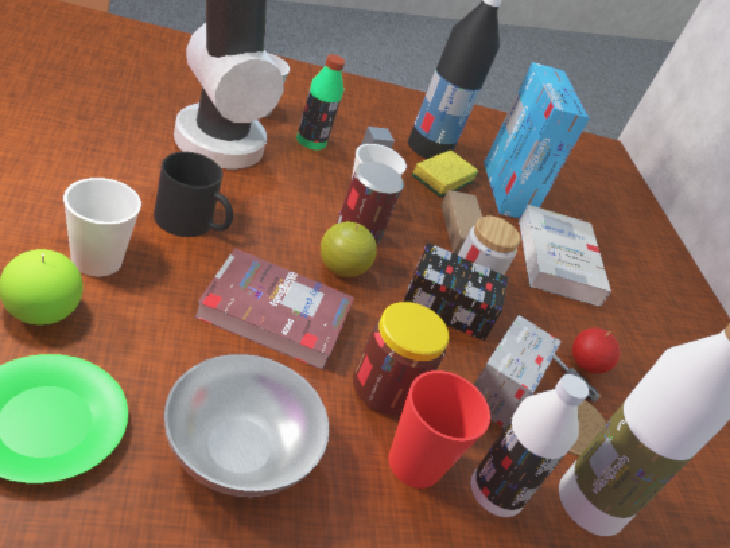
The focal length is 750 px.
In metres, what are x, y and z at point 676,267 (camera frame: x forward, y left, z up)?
(1.368, -0.577, 0.012)

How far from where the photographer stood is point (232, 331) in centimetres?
92.6

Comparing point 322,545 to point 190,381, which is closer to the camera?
point 322,545

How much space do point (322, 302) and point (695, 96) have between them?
37.94 inches

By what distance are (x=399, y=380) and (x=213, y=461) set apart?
22.1 cm

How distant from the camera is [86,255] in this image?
0.899 metres

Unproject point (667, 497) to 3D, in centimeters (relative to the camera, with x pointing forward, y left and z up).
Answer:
(94.1, -38.2, -28.3)

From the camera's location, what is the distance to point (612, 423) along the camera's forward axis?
818 mm

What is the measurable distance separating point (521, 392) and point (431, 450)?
0.578 feet

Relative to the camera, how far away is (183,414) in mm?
796

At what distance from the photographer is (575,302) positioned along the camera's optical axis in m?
1.191

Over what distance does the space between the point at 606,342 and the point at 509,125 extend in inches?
18.98

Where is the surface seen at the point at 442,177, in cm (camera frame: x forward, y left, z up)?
(129.5, -13.5, 16.9)

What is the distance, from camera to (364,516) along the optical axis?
0.794 meters

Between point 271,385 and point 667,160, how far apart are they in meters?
1.067

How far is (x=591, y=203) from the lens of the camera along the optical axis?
1.448 meters

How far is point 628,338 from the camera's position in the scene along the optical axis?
1162 mm

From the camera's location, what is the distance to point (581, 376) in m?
1.037

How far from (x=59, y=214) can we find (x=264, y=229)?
10.75 inches
